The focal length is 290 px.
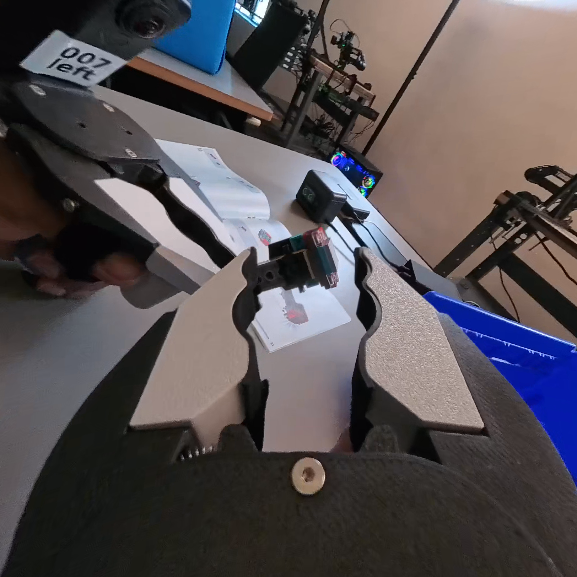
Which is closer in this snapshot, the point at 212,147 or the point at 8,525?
the point at 8,525

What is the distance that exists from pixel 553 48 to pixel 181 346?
10.028 ft

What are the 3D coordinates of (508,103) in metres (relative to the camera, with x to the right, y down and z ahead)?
(1.712, -1.440, 2.033)

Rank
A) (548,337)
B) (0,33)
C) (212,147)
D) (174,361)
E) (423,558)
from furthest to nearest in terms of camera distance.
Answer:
(212,147) → (548,337) → (0,33) → (174,361) → (423,558)

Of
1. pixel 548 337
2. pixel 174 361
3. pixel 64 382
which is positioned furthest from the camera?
pixel 548 337

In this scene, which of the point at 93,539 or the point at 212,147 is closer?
the point at 93,539

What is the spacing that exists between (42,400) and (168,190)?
0.138m

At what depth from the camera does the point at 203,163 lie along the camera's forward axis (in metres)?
0.448

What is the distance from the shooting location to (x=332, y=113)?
274.4 cm

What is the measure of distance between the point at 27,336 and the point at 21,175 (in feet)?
0.334

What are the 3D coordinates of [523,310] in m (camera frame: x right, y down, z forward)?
(1.736, 0.151, 1.974)

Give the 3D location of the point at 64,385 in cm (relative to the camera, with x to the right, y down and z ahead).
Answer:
(-13.2, 5.7, 18.4)

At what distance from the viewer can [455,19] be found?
90.16 inches

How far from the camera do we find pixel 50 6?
0.125 m

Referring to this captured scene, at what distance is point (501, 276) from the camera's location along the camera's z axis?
204.5cm

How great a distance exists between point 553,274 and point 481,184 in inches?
35.35

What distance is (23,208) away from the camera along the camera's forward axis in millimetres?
148

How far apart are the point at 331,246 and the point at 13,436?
0.191m

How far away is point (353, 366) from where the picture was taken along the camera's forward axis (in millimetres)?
292

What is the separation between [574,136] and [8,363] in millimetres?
2834

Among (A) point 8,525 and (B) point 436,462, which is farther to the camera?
(A) point 8,525

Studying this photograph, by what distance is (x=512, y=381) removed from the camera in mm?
358

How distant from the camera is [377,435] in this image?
6.0 cm
